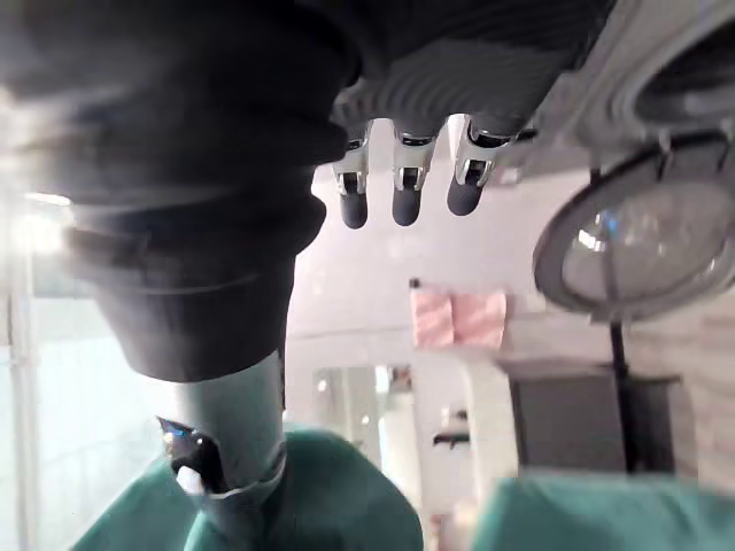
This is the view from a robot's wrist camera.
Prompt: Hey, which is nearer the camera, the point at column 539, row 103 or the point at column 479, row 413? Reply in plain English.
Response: Of the point at column 539, row 103 and the point at column 479, row 413, the one in front from the camera's view is the point at column 539, row 103.

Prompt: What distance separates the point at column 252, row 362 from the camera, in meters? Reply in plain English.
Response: In camera coordinates, the point at column 252, row 362 has a depth of 0.074 m.

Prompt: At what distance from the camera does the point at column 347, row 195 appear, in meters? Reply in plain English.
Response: Looking through the camera, the point at column 347, row 195 is about 0.187 m away.

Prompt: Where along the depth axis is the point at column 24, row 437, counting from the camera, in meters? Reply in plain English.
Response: The z-distance from the camera to the point at column 24, row 437 is 1.202 m.

